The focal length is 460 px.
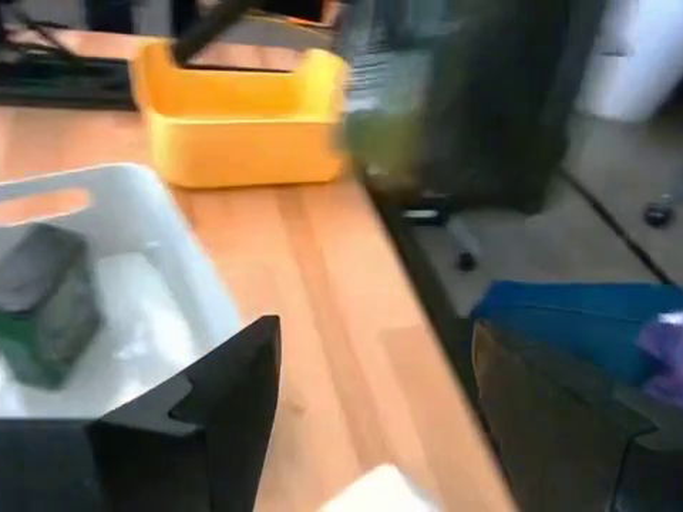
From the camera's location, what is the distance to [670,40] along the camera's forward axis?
2437 millimetres

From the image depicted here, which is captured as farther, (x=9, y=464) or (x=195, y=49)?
(x=195, y=49)

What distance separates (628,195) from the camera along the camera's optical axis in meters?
2.136

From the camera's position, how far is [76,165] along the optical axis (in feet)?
1.321

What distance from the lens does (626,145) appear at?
2.502 m

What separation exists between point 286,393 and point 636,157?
2.707 metres

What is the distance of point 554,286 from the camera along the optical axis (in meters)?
0.742

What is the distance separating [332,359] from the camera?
33.1cm

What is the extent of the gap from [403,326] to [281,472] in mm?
149

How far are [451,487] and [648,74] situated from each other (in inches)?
118.75

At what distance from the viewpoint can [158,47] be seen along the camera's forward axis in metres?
0.432

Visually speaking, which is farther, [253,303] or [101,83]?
[101,83]

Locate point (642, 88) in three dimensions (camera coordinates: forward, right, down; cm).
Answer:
(263.2, 168.4, -93.7)

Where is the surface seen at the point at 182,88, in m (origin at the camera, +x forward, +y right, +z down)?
(0.462, -0.161, -0.170)

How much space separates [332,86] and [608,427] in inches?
18.53

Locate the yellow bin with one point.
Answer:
(238,120)

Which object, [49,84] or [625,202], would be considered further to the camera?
[625,202]

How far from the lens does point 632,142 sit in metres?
2.549

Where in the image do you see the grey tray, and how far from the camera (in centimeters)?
[171,242], 30.1 centimeters
